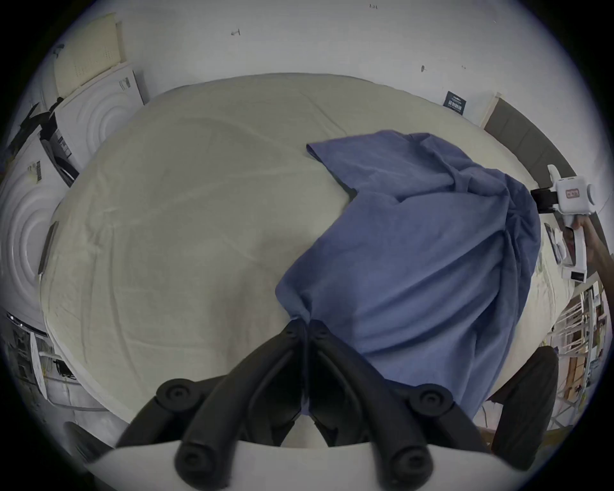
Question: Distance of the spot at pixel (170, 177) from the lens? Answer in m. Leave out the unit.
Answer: 0.196

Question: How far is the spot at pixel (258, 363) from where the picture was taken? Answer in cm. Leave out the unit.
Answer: 6.4

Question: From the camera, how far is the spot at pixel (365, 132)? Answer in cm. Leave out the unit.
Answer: 26.5

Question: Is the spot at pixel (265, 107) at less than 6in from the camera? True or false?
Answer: False.

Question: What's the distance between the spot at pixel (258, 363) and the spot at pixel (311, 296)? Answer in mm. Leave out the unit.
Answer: 74

